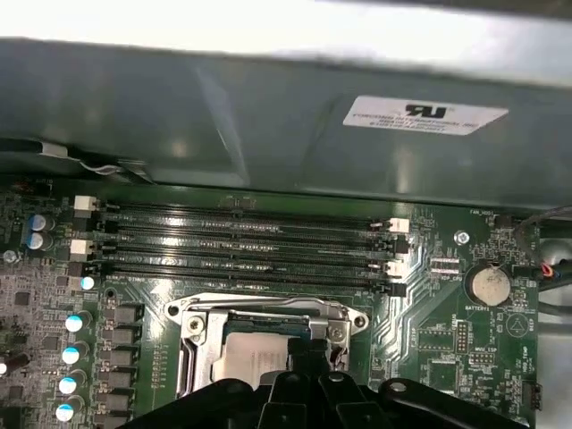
Q1. Give me the depth of the cpu cover at (243,356). (in centimeters) Tell me briefly.
A1. The depth is 17 cm.

Q2. How far does the point at (465,251) lie from the point of view of this shot, in centimeters? Tell me briefly.
A2. 19 cm from the camera.

Q3. depth from camera for the point at (49,358)
(in centimeters) Tell me briefly.
A3. The point at (49,358) sits about 17 cm away.

Q4. From this vantage point, how far off is the point at (269,235), in centimeters? Tell me briefly.
A4. It's about 18 cm away.

